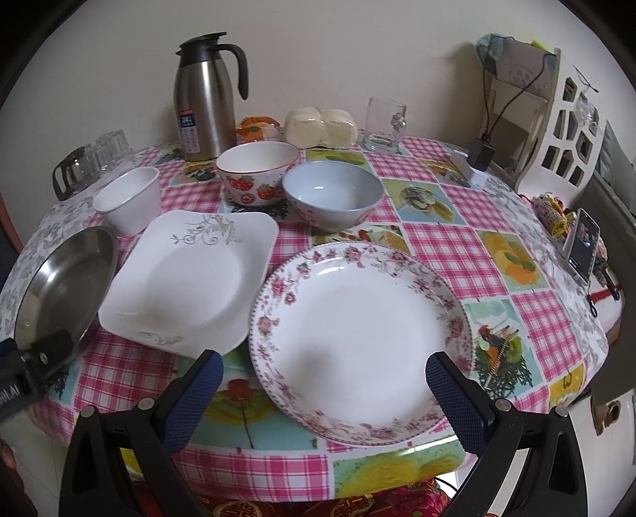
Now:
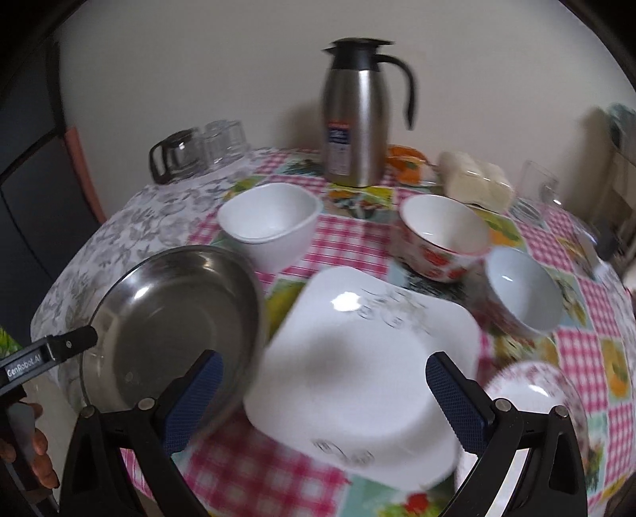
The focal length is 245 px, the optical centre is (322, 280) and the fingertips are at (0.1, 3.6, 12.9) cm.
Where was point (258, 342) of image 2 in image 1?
[109, 278]
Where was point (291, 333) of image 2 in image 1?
[130, 266]
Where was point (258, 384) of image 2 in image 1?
[106, 302]
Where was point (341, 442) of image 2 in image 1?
[162, 332]
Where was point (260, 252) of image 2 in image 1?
[117, 218]
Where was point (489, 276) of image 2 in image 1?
[285, 183]
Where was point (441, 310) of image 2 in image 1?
[245, 221]
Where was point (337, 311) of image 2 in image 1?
[168, 243]
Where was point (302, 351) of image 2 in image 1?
[140, 277]
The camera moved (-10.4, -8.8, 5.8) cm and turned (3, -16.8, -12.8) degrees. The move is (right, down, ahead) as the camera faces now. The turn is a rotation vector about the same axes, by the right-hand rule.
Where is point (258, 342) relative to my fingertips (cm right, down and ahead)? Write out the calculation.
In image 1: (109, 278)
Lens distortion: too large to triangulate
Depth by eye: about 18.1 cm
Right of the camera: about -5.0 cm
Down from the camera: about 4.8 cm
Offset = (right, down, depth) - fingertips = (-5.0, 4.8, 18.1) - (0.1, 3.6, 12.9) = (-5.1, 1.2, 5.2) cm
Between the fingers? no
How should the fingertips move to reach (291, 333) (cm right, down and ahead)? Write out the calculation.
In image 1: (130, 266)
Lens distortion: too large to triangulate
Depth by eye: about 20.0 cm
Right of the camera: about -2.6 cm
Down from the camera: about 4.5 cm
Offset = (right, down, depth) - fingertips = (-2.6, 4.5, 20.0) - (0.1, 3.6, 12.9) = (-2.7, 0.9, 7.1) cm
Between the fingers? no
